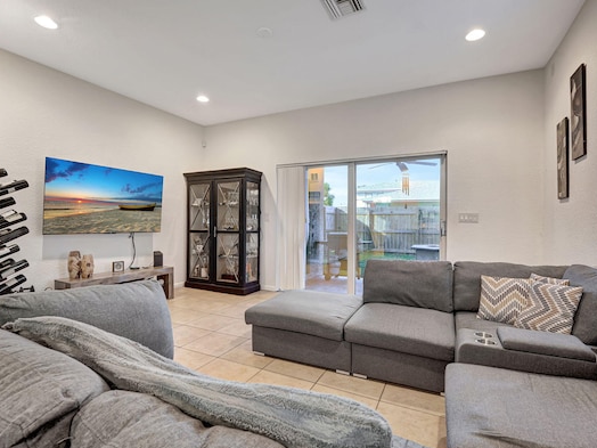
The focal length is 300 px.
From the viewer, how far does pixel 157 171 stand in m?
4.62

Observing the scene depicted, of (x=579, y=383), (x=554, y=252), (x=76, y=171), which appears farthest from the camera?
(x=76, y=171)

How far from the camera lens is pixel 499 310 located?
2.13m

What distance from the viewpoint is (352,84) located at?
3797 mm

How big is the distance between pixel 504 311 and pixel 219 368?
2.14m

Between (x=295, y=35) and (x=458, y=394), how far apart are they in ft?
9.84

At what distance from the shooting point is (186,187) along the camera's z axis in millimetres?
5142

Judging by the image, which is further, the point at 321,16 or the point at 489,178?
the point at 489,178

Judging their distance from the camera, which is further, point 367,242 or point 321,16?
point 367,242

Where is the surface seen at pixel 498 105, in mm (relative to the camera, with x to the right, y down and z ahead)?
(2363, -1401, 3519)

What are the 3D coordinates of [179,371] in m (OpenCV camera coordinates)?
(-0.34, 0.41, 0.84)

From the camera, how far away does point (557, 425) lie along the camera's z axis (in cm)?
106

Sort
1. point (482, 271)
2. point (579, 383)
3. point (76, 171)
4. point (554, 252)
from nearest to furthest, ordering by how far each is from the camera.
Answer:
point (579, 383) < point (482, 271) < point (554, 252) < point (76, 171)

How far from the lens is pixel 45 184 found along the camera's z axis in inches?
131

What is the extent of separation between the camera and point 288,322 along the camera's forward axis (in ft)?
7.80

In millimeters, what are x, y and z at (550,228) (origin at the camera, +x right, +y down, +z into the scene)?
(2654, 48, 3123)

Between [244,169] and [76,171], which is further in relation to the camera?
[244,169]

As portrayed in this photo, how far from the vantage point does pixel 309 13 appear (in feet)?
8.16

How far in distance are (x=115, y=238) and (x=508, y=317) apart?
448 cm

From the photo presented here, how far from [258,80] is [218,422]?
3.80m

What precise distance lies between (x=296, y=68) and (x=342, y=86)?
2.37 feet

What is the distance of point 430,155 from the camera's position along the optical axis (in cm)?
391

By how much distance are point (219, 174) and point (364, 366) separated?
361 cm
